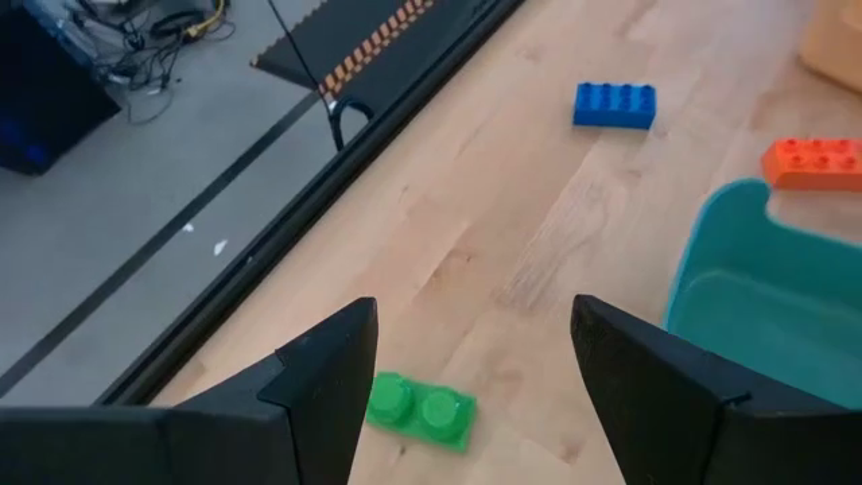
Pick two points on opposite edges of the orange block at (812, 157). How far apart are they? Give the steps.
Real size ≈ 3.6 cm
Edges: (812, 139), (812, 189)
Apparent size = 189 − 139 = 50 px
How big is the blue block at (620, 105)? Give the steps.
Real size ≈ 6.2 cm
Edges: (576, 103), (655, 107)
Apparent size = √((655 − 576)² + (107 − 103)²) = 79 px
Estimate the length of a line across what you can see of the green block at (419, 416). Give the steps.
Real size ≈ 2.9 cm
Edges: (413, 436), (429, 386)
Apparent size = √((429 − 413)² + (436 − 386)²) = 52 px
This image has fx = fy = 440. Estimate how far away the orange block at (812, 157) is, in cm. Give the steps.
Depth = focal length × real size ÷ apparent size = 440 × 3.6 ÷ 50 = 31.7 cm
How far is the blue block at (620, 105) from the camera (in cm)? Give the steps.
Depth = focal length × real size ÷ apparent size = 440 × 6.2 ÷ 79 = 34.5 cm
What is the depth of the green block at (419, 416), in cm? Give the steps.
Depth = focal length × real size ÷ apparent size = 440 × 2.9 ÷ 52 = 24.5 cm
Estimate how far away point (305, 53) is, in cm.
194.7
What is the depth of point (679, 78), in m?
0.390
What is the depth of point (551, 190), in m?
0.346
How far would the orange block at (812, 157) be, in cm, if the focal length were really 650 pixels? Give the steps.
Depth = focal length × real size ÷ apparent size = 650 × 3.6 ÷ 50 = 46.8 cm
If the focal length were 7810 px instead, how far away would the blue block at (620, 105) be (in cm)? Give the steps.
Depth = focal length × real size ÷ apparent size = 7810 × 6.2 ÷ 79 = 612.9 cm
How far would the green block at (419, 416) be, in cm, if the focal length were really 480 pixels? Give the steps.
Depth = focal length × real size ÷ apparent size = 480 × 2.9 ÷ 52 = 26.8 cm
